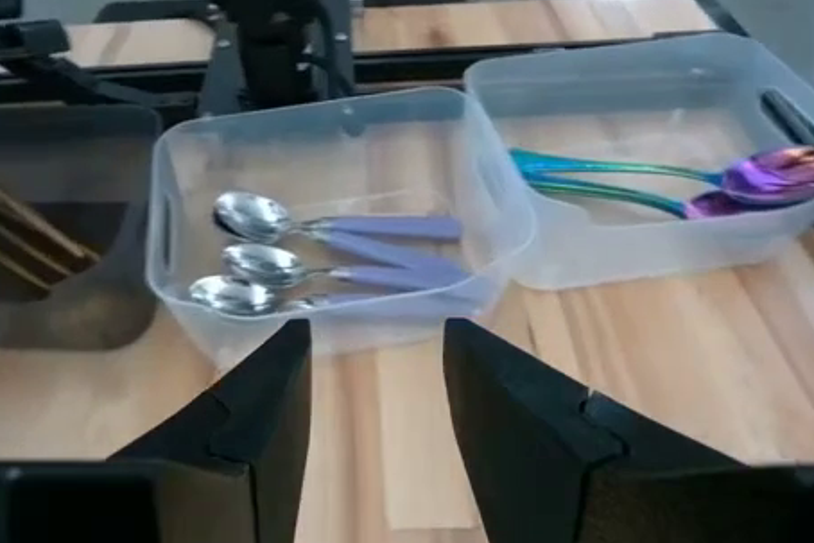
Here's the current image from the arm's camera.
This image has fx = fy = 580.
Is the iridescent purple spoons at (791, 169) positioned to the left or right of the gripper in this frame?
Right
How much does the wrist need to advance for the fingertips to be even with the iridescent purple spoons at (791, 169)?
8.8 inches
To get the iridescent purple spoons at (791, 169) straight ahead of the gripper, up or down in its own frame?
Down
